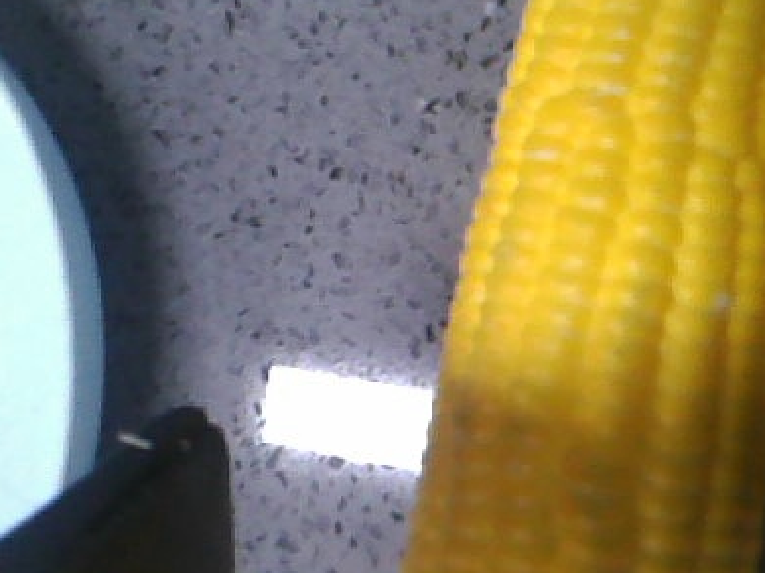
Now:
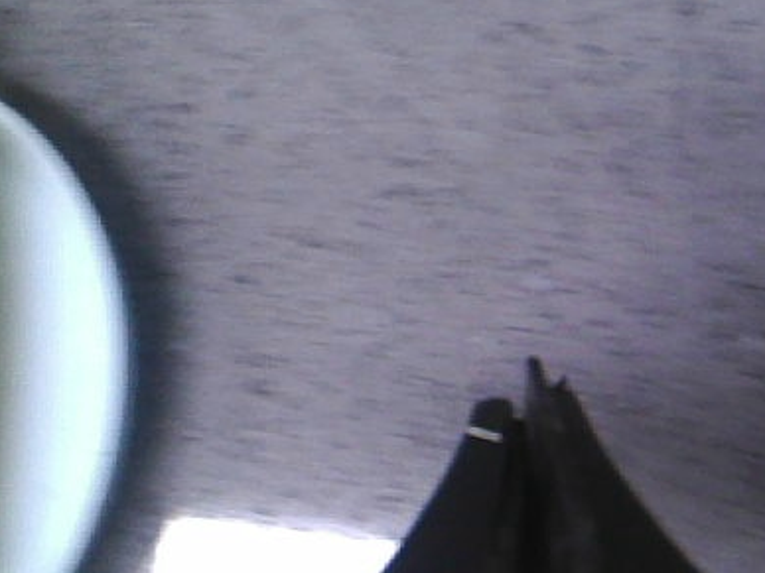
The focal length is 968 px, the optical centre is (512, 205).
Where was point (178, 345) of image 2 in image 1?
[159, 295]
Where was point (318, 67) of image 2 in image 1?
out of view
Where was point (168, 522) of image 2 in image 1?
hidden
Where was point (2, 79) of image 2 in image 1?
out of view
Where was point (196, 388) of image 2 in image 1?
[182, 353]
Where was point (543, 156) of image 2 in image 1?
hidden
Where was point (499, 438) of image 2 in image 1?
on the gripper
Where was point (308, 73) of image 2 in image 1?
out of view
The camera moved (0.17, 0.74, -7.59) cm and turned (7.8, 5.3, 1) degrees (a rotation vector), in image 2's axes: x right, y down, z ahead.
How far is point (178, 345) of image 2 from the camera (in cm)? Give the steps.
Same point in image 1: (159, 295)
Lens distortion: small
Corrected for the turn = (159, 295) rotated by (-7.8, -5.3, -1) degrees = (47, 444)
Disparity in x = 47 − 178 = -131 px
Pixels from centre = 47 − 512 = -465 px
Depth = (focal length × move right − pixels from centre × move ahead) / disparity = (968 × 0.17 − (-465) × (-7.59)) / (-131) = (164.56 − 3529.35) / (-131) = -3364.79 / (-131) = 25.7 cm
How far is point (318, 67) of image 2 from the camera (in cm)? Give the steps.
Same point in image 1: out of view, so can't triangulate
Depth by eye ≈ 26.5 cm
